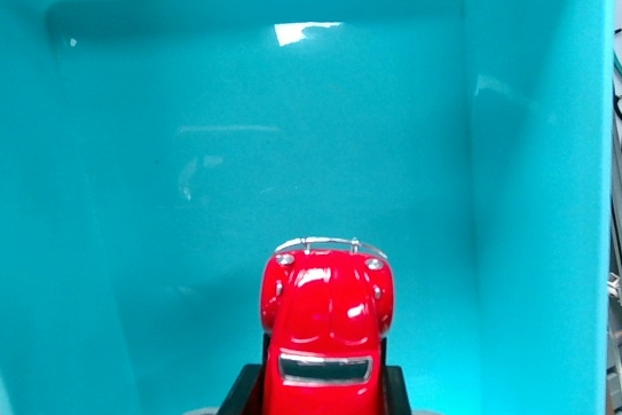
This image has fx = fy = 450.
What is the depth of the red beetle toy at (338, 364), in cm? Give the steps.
Real size ≈ 3.6 cm
Opposite edges: (265, 363), (382, 366)
Size in pixels = √((382 − 265)² + (366 − 363)²) = 117 px
Depth = focal length × real size ÷ size in pixels = 450 × 3.6 ÷ 117 = 13.8 cm
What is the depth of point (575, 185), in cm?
18.2
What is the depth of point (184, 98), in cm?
20.6
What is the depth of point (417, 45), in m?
0.226
